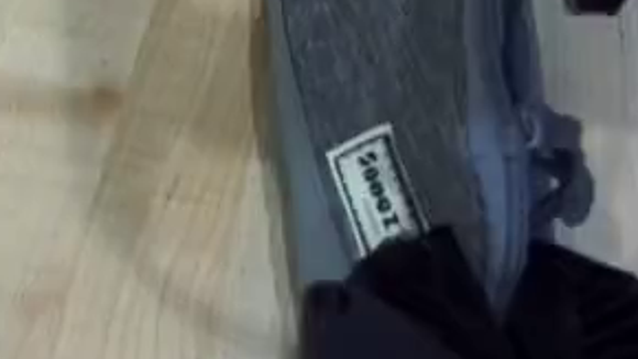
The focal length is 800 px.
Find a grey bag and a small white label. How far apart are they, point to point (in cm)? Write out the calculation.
Grey bag: pixel (425, 146), depth ≈ 21.1 cm
Small white label: pixel (370, 179), depth ≈ 21.9 cm
Difference across the image ≈ 1.6 cm
Depth difference = 21.9 - 21.1 = 0.8 cm
Distance = √(difference across the image² + depth difference²) = √(1.6² + 0.8²) = 1.8 cm
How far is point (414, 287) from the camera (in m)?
0.165
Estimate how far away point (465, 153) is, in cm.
18.9
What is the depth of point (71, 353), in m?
0.229
